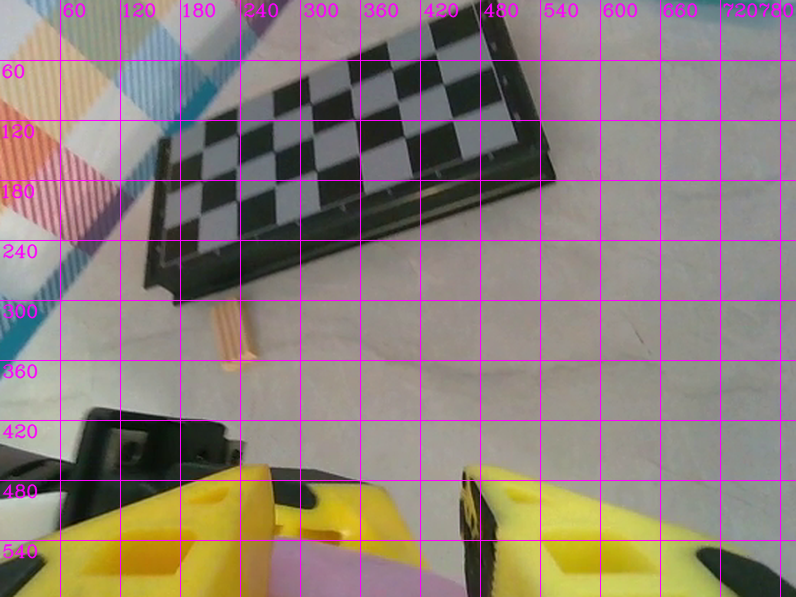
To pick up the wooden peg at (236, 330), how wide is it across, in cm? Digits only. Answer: 3.3
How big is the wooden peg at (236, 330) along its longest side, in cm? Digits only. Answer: 6.5
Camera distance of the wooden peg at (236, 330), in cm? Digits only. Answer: 47.2
